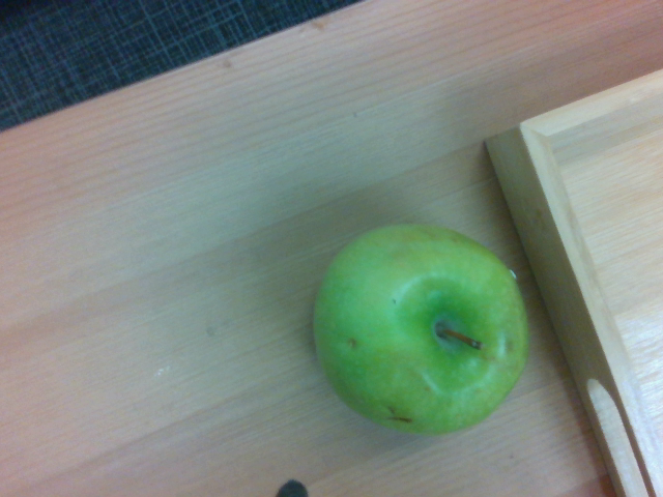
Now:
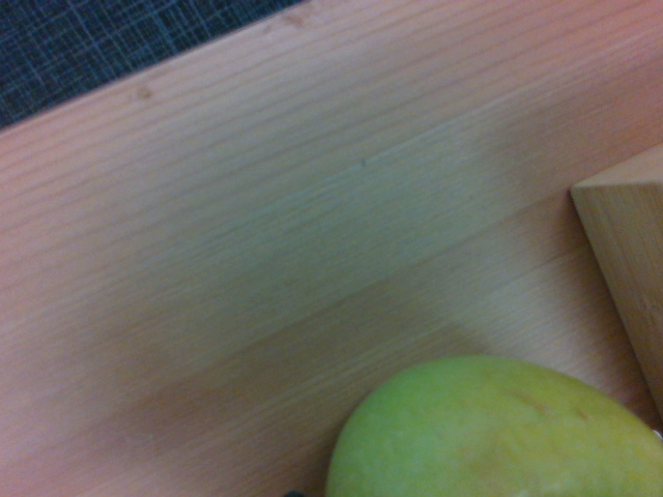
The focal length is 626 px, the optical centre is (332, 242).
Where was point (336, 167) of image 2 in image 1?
[337, 115]
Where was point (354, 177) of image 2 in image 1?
[348, 122]
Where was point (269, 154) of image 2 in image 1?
[297, 105]
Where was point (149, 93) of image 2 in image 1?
[230, 64]
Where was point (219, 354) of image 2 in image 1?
[259, 225]
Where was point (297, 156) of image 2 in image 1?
[314, 107]
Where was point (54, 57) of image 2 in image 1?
[126, 52]
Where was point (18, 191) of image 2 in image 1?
[151, 115]
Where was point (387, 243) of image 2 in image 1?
[367, 166]
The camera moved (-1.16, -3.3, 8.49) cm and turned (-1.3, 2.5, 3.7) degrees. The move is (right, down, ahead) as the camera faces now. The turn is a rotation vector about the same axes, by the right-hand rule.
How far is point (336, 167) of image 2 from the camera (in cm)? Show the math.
Match in image 1: (337, 115)
Lens distortion: small
Without the rotation = (337, 115) rotated by (1.3, -2.5, -3.7) degrees = (301, 101)
Parallax in y = 101 - 167 = -66 px
Pixels from centre = 101 - 242 = -141 px
Depth = (focal length × move down - pixels from centre × move ahead) / parallax = (626 × (-3.3) - (-141) × 8.49) / (-66) = (-2065.8 - (-1197.09)) / (-66) = -868.71 / (-66) = 13.2 cm
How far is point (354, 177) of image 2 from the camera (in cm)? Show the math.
Match in image 1: (348, 122)
Lens distortion: small
Without the rotation = (348, 122) rotated by (1.3, -2.5, -3.7) degrees = (312, 107)
Parallax in y = 107 - 177 = -70 px
Pixels from centre = 107 - 242 = -135 px
Depth = (focal length × move down - pixels from centre × move ahead) / parallax = (626 × (-3.3) - (-135) × 8.49) / (-70) = (-2065.8 - (-1146.15)) / (-70) = -919.65 / (-70) = 13.1 cm
